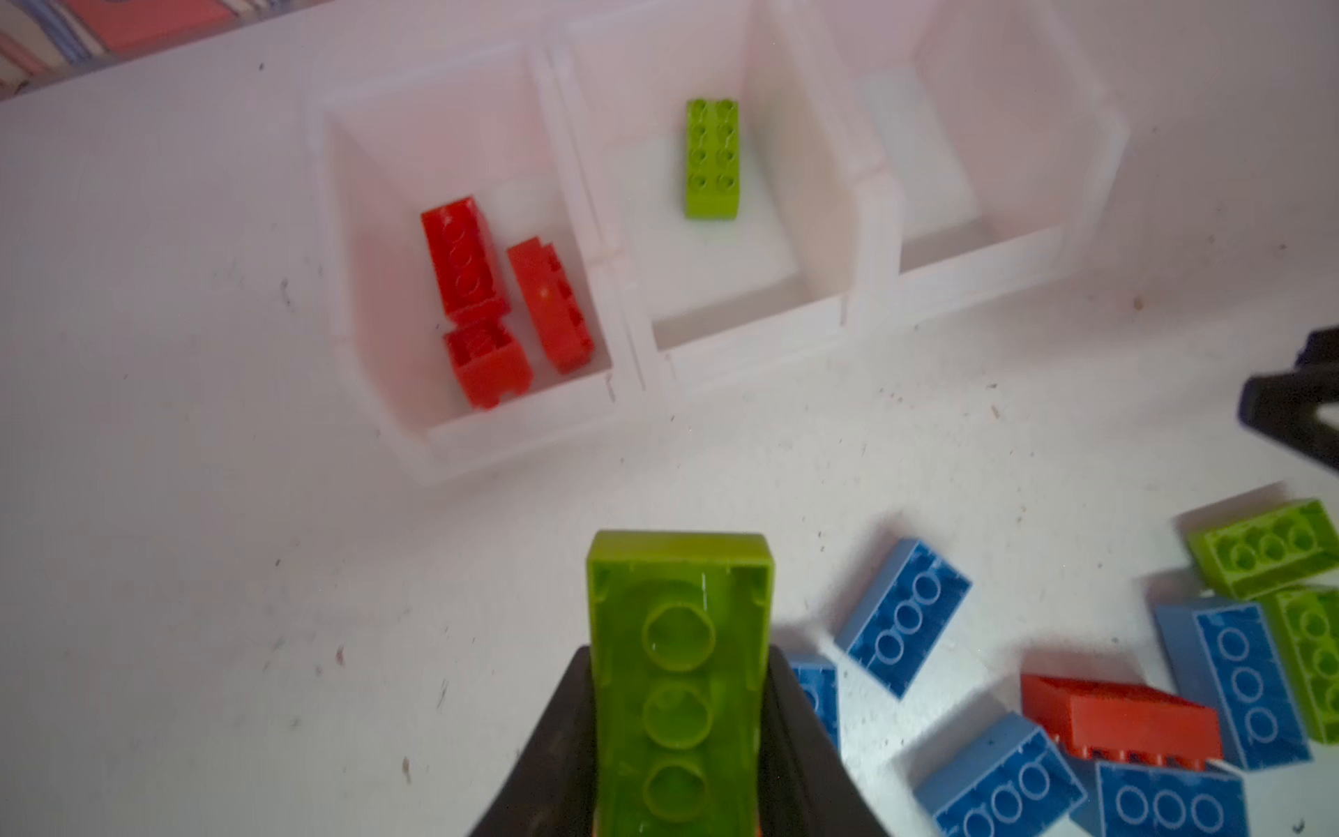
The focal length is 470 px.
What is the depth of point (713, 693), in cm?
7.7
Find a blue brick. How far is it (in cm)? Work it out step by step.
Position in the image: (895, 626)
Opposite edges: (867, 670), (940, 558)
Size in the image = √((940 - 867)² + (670 - 558)²) = 134 px
Real size ≈ 6.2 cm
Depth = focal length · real size / size in the image = 470 · 6.2 / 134 = 21.7 cm
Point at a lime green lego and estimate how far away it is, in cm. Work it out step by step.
Position in the image: (681, 591)
Opposite edges: (595, 684), (763, 684)
Size in the image = 763 - 595 = 168 px
Real size ≈ 2.8 cm
Depth = focal length · real size / size in the image = 470 · 2.8 / 168 = 7.8 cm
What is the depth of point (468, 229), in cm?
27.0
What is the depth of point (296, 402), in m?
0.28
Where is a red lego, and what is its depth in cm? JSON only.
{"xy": [1118, 722], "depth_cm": 20.8}
